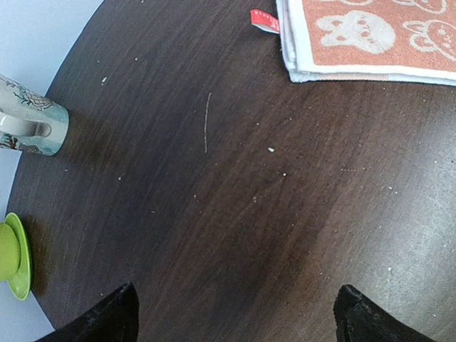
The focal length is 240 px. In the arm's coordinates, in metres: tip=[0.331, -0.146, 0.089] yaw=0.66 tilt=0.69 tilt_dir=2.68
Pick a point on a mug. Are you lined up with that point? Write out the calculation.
Mug: at (28, 125)
Spot straight below the gripper: (272, 269)
Offset right in the image ≈ -0.266 m
Offset up in the image ≈ 0.135 m
Image right, in the arm's axes = (cos(yaw), sin(yaw)) = (cos(0.66), sin(0.66)) = (0.790, 0.613)
Image up, in the arm's axes = (-sin(yaw), cos(yaw)) = (-0.613, 0.790)
Move = offset right * image right + offset up * image up = -0.266 * (0.790, 0.613) + 0.135 * (-0.613, 0.790) = (-0.293, -0.056) m
Target = tip + move = (0.331, -0.146) + (-0.293, -0.056) = (0.038, -0.202) m
Length of the move = sqrt((-0.293)^2 + (-0.056)^2) = 0.298 m
Lined up (within 0.02 m)? 0.298 >= 0.02, so no
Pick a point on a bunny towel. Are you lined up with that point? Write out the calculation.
Bunny towel: at (370, 36)
Spot straight below the gripper: (272, 269)
Offset right in the image ≈ 0.095 m
Offset up in the image ≈ 0.177 m
Image right, in the arm's axes = (cos(yaw), sin(yaw)) = (cos(0.66), sin(0.66)) = (0.790, 0.613)
Image up, in the arm's axes = (-sin(yaw), cos(yaw)) = (-0.613, 0.790)
Move = offset right * image right + offset up * image up = 0.095 * (0.790, 0.613) + 0.177 * (-0.613, 0.790) = (-0.033, 0.198) m
Target = tip + move = (0.331, -0.146) + (-0.033, 0.198) = (0.298, 0.052) m
Length of the move = sqrt((-0.033)^2 + 0.198^2) = 0.201 m
Lined up (within 0.02 m)? 0.201 >= 0.02, so no
